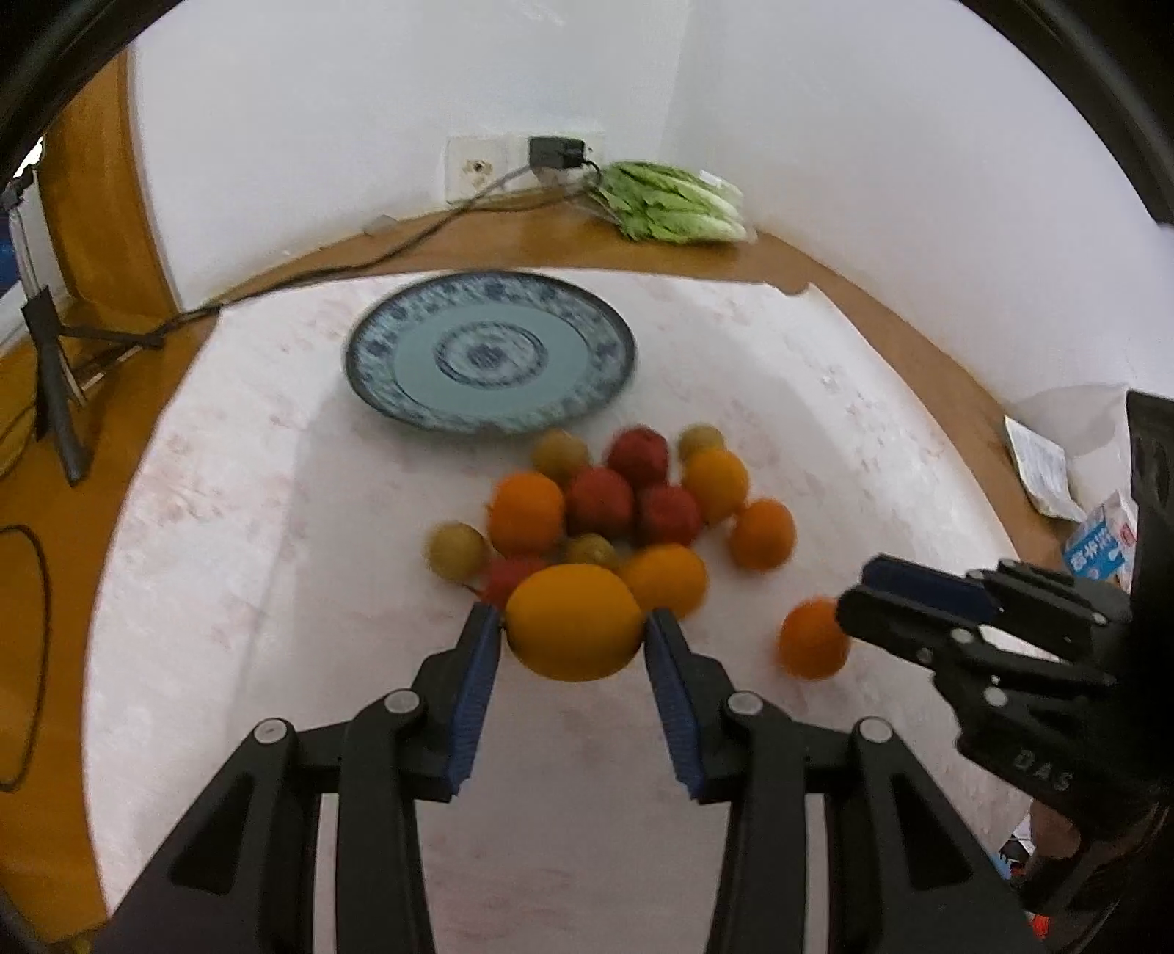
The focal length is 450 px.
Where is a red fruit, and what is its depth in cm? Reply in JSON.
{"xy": [637, 455], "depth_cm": 19.7}
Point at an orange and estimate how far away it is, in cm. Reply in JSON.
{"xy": [813, 643], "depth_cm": 15.3}
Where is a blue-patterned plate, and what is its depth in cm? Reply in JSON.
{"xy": [467, 352], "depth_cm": 26.3}
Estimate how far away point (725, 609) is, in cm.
18.9
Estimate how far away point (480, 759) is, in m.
0.140
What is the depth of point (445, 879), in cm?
11.1
